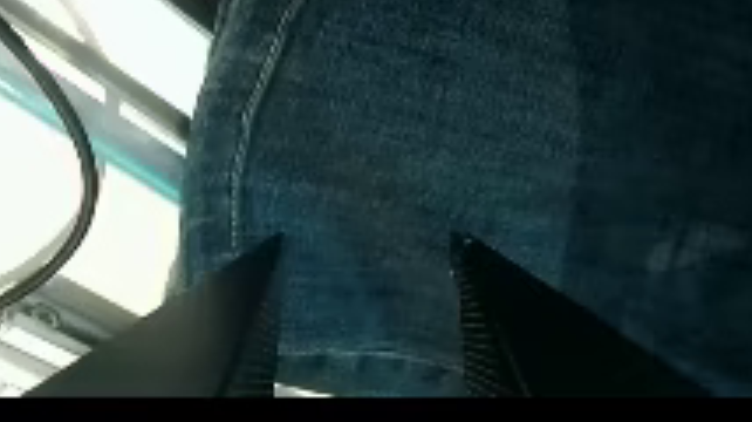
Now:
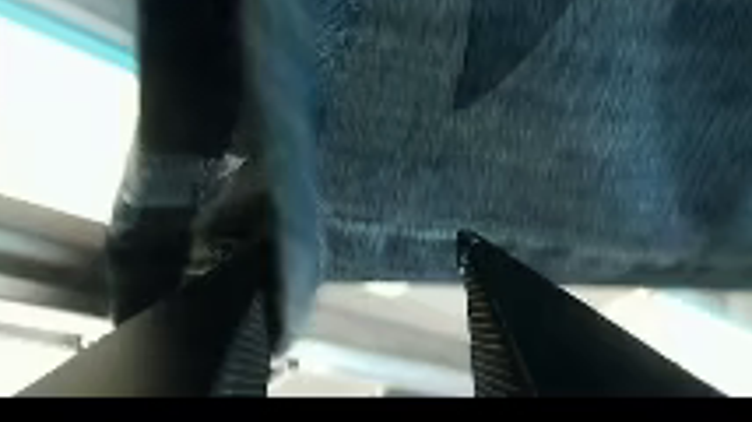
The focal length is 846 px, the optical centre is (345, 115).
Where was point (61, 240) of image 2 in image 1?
[110, 327]
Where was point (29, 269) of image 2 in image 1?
[92, 342]
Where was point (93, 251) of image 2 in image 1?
[130, 339]
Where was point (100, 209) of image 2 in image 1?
[139, 307]
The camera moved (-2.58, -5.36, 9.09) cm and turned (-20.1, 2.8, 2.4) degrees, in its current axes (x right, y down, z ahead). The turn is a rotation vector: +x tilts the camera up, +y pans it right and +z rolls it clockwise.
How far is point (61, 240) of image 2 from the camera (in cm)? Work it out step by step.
Same point in image 1: (110, 327)
Lens distortion: small
Without the rotation = (110, 327) rotated by (20.1, -2.8, -2.4) degrees = (74, 37)
Disparity in y = 37 - 240 = -203 px
Pixels from centre = 37 - 115 = -78 px
Depth = (focal length * move down - pixels from centre * move ahead) / disparity = (846 * (-5.36) - (-78) * 9.09) / (-203) = (-4534.56 - (-709.02)) / (-203) = -3825.54 / (-203) = 18.8 cm
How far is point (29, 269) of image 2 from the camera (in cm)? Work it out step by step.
Same point in image 1: (92, 342)
Lens distortion: small
Without the rotation = (92, 342) rotated by (20.1, -2.8, -2.4) degrees = (58, 52)
Disparity in y = 52 - 269 = -217 px
Pixels from centre = 52 - 115 = -63 px
Depth = (focal length * move down - pixels from centre * move ahead) / disparity = (846 * (-5.36) - (-63) * 9.09) / (-217) = (-4534.56 - (-572.67)) / (-217) = -3961.89 / (-217) = 18.3 cm
